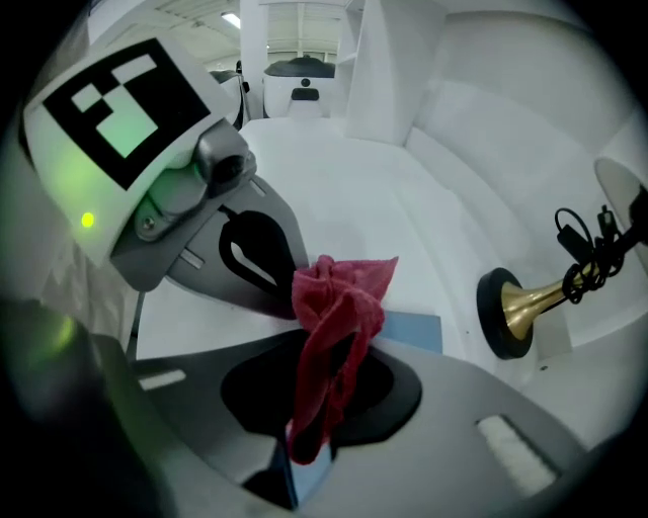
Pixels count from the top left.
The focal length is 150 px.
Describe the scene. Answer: A gripper with dark pads holds a crumpled cloth above a white surface. A white device with a black-and-white square marker and a glowing green light is at the upper left. On the right is a gold and black object with a black cable bundled around it.
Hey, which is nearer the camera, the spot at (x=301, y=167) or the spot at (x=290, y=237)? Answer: the spot at (x=290, y=237)
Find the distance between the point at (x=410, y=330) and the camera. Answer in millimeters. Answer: around 130 mm
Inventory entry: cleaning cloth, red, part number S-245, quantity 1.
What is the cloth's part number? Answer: The cloth's part number is S-245.
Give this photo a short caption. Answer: Gripper holding a crumpled red cloth
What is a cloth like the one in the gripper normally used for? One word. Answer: Cleaning
